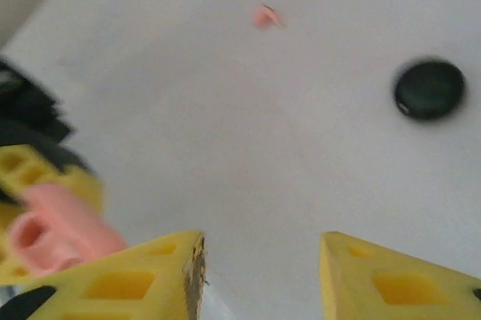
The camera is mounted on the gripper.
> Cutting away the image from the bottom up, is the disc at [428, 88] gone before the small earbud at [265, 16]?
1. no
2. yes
2
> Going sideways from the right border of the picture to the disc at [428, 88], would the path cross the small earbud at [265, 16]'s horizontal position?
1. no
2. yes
1
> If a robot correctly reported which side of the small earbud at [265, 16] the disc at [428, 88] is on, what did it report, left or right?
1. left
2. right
2
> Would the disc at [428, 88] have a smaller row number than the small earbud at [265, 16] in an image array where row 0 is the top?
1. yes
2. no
2
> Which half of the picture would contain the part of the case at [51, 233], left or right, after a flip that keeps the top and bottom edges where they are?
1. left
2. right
2
